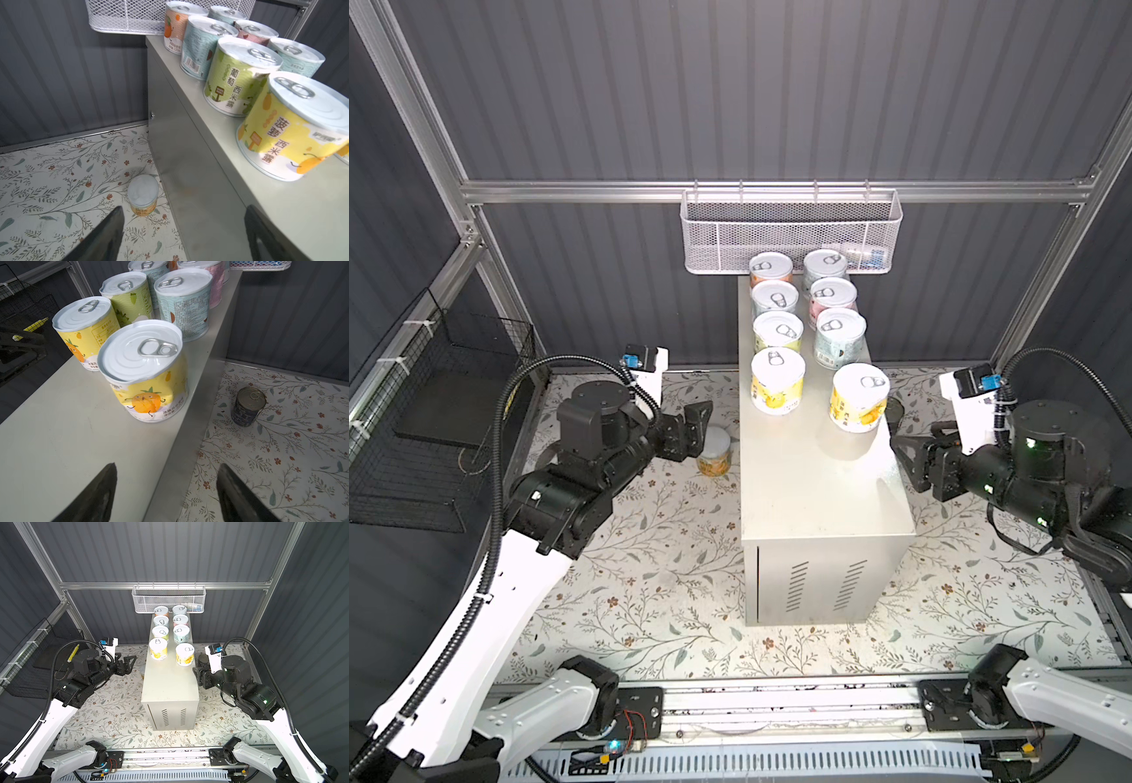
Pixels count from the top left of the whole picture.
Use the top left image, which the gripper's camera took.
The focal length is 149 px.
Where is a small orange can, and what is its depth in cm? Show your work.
Pixel: (142, 195)
Endpoints: (142, 174), (142, 216)
Size in the image = 216 - 174 = 42 px
Actual size ≈ 10.5 cm
Depth = focal length * actual size / size in the image = 149 * 10.5 / 42 = 37.2 cm
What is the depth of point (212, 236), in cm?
21.1
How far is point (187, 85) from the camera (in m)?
0.217
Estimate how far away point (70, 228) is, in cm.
36.6
